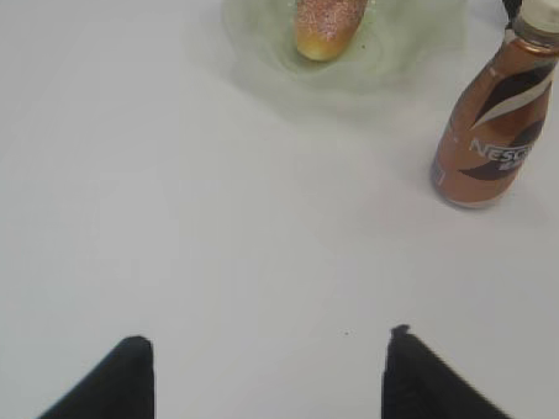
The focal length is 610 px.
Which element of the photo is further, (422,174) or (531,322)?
(422,174)

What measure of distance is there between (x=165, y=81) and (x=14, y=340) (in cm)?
24.9

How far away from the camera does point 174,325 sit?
37.4 cm

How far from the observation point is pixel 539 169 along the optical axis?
48.6 centimetres

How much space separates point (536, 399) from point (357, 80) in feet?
0.924

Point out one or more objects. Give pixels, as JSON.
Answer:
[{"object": "wavy pale-green glass plate", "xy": [406, 36]}]

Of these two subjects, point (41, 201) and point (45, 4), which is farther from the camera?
point (45, 4)

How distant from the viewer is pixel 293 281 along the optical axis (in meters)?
0.402

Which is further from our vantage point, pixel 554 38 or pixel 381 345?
pixel 381 345

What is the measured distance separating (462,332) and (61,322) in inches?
9.91

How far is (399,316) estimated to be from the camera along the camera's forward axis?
393mm

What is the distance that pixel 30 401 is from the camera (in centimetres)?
34.1

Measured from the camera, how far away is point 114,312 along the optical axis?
1.236ft

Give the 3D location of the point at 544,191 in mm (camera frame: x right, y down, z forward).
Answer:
(201, -13, 472)

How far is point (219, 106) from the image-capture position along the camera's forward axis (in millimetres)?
500

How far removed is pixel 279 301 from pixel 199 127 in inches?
6.59

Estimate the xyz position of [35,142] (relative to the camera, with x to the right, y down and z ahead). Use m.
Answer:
(-0.186, -0.051, 0.459)

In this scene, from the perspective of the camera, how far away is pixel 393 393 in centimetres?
11.1
